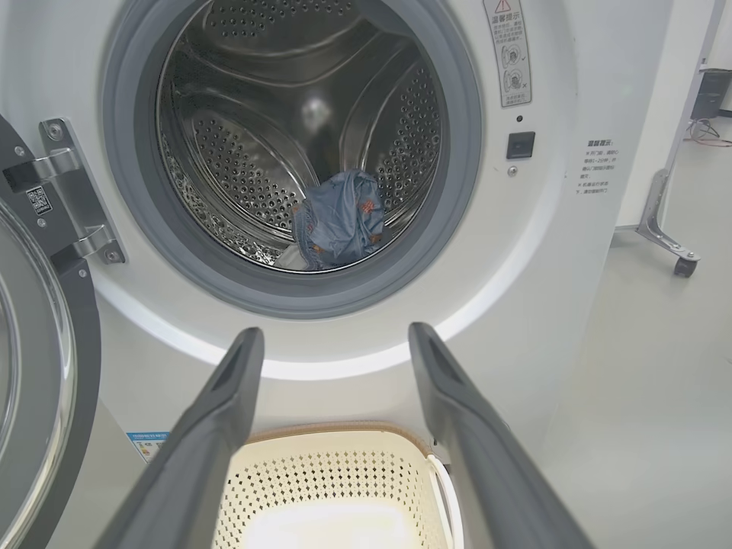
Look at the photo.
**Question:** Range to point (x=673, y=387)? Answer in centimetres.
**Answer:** 71.4 cm

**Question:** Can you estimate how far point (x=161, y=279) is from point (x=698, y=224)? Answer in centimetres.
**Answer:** 161.7 cm

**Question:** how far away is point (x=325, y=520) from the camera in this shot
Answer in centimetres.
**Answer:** 50.9 cm

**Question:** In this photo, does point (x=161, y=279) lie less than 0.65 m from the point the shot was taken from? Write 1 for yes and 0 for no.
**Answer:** 1

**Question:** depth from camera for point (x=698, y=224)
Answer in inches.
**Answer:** 51.5 in

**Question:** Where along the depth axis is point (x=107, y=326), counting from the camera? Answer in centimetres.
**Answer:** 40.7 cm

